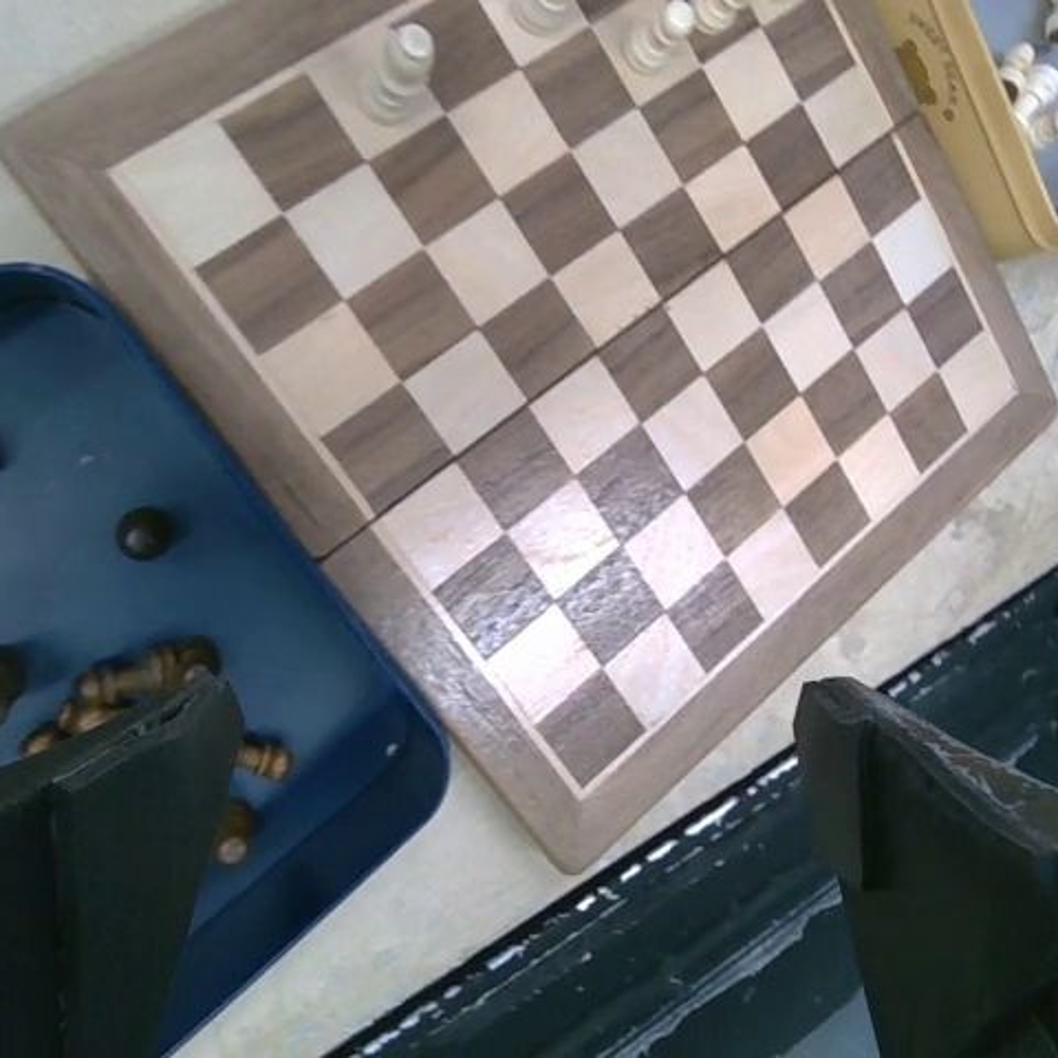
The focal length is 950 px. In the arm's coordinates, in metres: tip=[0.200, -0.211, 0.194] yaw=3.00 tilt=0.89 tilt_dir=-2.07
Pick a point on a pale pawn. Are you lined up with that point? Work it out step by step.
Pale pawn: pixel (404, 65)
Going straight down, the gripper lands at: (365, 620)
Offset right in the image ≈ 0.008 m
Offset up in the image ≈ 0.152 m
Image right, in the arm's axes = (cos(yaw), sin(yaw)) = (cos(3.00), sin(3.00)) = (-0.990, 0.141)
Image up, in the arm's axes = (-sin(yaw), cos(yaw)) = (-0.141, -0.990)
Move = offset right * image right + offset up * image up = 0.008 * (-0.990, 0.141) + 0.152 * (-0.141, -0.990) = (-0.029, -0.149) m
Target = tip + move = (0.200, -0.211) + (-0.029, -0.149) = (0.171, -0.360) m
Length of the move = sqrt((-0.029)^2 + (-0.149)^2) = 0.152 m
Lined up (within 0.02 m)? 0.152 >= 0.02, so no
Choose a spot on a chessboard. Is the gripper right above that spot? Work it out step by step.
Chessboard: pixel (587, 331)
Going straight down, the gripper lands at: (365, 620)
Offset right in the image ≈ 0.078 m
Offset up in the image ≈ 0.092 m
Image right, in the arm's axes = (cos(yaw), sin(yaw)) = (cos(3.00), sin(3.00)) = (-0.990, 0.141)
Image up, in the arm's axes = (-sin(yaw), cos(yaw)) = (-0.141, -0.990)
Move = offset right * image right + offset up * image up = 0.078 * (-0.990, 0.141) + 0.092 * (-0.141, -0.990) = (-0.090, -0.080) m
Target = tip + move = (0.200, -0.211) + (-0.090, -0.080) = (0.110, -0.291) m
Length of the move = sqrt((-0.090)^2 + (-0.080)^2) = 0.120 m
Lined up (within 0.02 m)? 0.120 >= 0.02, so no
